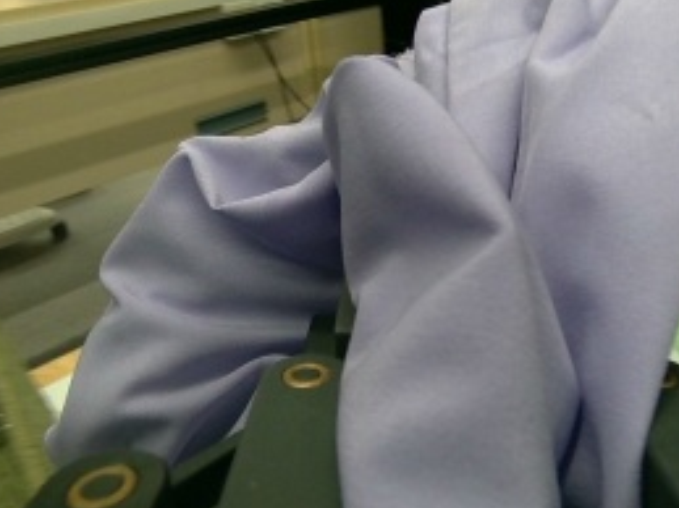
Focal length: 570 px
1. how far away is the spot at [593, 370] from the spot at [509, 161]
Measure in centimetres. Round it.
3
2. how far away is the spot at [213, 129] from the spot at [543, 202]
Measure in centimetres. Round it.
154
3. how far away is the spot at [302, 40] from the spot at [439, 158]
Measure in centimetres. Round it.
160
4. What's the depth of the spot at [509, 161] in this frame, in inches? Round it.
3
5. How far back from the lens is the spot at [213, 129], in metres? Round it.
1.54
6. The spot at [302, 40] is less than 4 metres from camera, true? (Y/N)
Y
